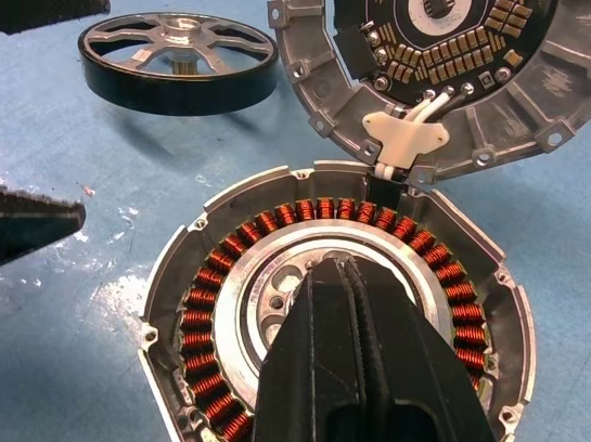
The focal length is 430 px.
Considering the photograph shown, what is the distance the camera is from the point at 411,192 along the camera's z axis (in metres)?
0.127

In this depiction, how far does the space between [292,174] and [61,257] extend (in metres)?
0.093

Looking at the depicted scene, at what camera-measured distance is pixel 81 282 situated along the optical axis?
0.494ft

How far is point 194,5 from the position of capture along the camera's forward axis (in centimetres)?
24.9

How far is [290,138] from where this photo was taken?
184 mm

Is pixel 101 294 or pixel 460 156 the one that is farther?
pixel 101 294

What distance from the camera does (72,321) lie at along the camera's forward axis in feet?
0.467

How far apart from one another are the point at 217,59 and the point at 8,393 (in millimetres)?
142

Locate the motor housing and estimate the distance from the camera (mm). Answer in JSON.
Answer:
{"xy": [239, 302], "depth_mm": 112}

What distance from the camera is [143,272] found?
15.2 cm

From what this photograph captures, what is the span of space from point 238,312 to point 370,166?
0.057 m

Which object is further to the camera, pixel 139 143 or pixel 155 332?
pixel 139 143

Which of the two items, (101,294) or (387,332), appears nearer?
(387,332)

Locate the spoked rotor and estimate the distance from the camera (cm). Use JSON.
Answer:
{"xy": [180, 60], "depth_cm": 18.0}

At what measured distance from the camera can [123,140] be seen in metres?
0.190

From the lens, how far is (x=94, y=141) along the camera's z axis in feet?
0.626

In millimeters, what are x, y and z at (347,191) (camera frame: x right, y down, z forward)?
(16, -9, 133)

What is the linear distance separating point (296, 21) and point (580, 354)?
0.130 m

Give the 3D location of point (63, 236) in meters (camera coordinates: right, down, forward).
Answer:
(-0.044, 0.003, 0.081)
